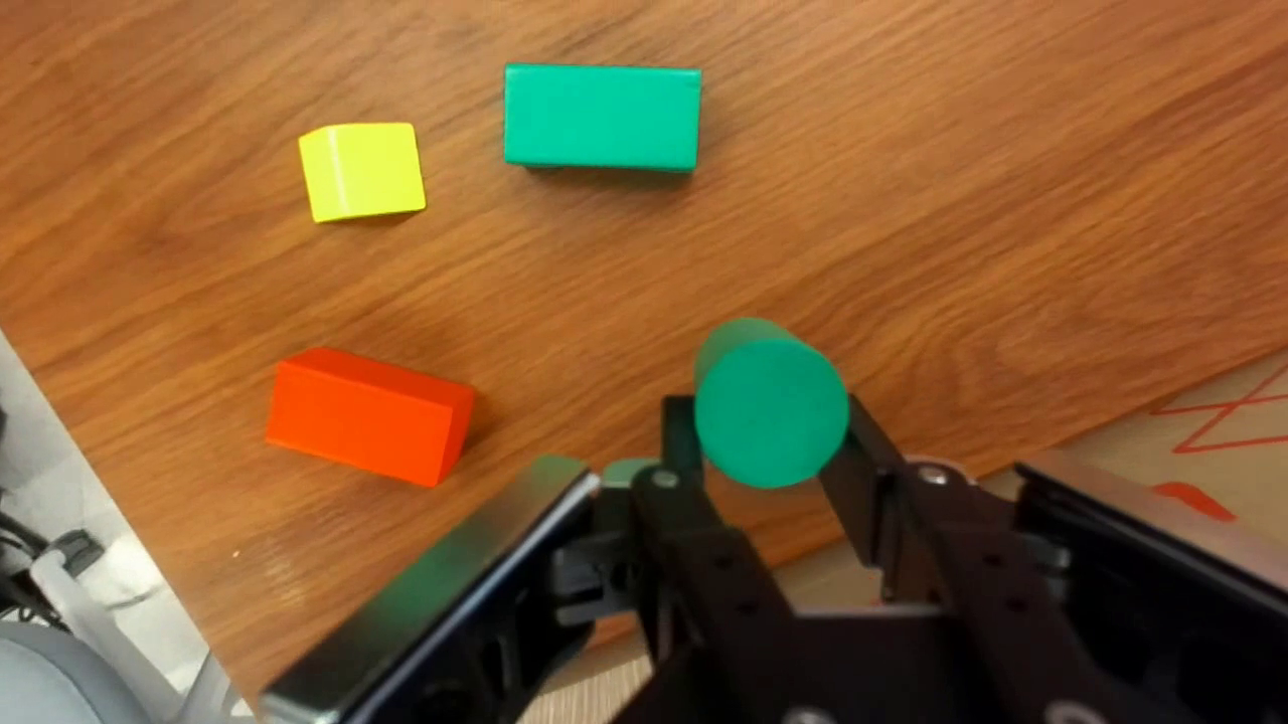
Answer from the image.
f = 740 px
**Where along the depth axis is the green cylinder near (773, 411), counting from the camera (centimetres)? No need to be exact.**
15 centimetres

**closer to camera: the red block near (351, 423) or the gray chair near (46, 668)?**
The red block

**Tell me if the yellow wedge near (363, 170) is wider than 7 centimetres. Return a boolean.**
False

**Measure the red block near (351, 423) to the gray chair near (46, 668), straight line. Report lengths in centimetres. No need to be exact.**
72 centimetres

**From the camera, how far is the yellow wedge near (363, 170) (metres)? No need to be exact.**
0.24 metres

